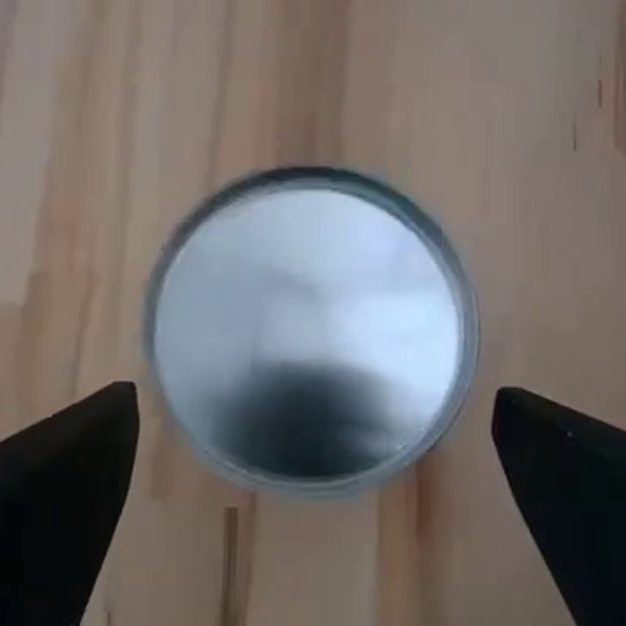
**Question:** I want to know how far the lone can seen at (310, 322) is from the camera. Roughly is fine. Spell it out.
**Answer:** twelve centimetres

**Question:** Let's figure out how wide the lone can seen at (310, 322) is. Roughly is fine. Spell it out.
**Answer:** seven centimetres

